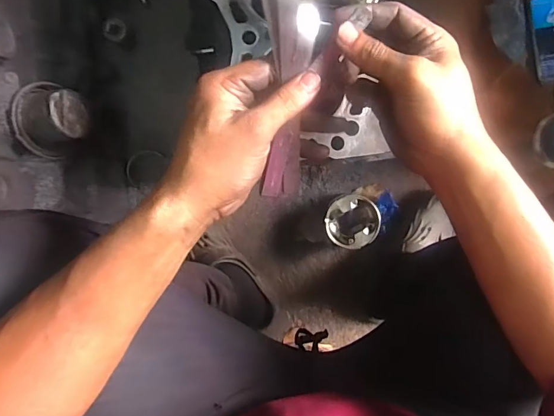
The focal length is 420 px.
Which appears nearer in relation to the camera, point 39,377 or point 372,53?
point 372,53

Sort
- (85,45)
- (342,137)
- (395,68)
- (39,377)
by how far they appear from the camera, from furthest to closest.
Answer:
(85,45) > (342,137) > (39,377) > (395,68)

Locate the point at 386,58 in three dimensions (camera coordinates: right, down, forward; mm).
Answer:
(73, -97, 267)

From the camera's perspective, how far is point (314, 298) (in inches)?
30.97

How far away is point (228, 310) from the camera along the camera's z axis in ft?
2.056

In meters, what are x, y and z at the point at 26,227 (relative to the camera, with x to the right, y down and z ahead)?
(-0.197, 0.016, 0.382)

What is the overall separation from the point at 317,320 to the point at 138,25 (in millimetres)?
607

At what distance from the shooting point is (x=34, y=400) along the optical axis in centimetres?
31.1

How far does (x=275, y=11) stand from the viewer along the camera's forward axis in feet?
0.888

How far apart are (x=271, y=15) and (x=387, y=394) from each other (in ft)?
1.420

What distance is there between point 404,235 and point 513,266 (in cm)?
42.2

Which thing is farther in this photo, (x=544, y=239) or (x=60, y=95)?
(x=60, y=95)

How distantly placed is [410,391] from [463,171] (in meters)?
0.321

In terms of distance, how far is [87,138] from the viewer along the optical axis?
2.388 ft

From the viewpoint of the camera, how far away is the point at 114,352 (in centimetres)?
33.2

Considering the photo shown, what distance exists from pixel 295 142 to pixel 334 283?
495mm

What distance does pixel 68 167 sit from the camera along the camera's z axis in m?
0.707

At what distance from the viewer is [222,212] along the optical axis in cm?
31.5

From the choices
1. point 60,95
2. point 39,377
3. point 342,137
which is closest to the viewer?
point 39,377

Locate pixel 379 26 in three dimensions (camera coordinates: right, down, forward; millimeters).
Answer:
(73, -127, 287)

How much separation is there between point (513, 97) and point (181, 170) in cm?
67.9

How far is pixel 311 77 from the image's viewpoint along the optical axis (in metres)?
0.296
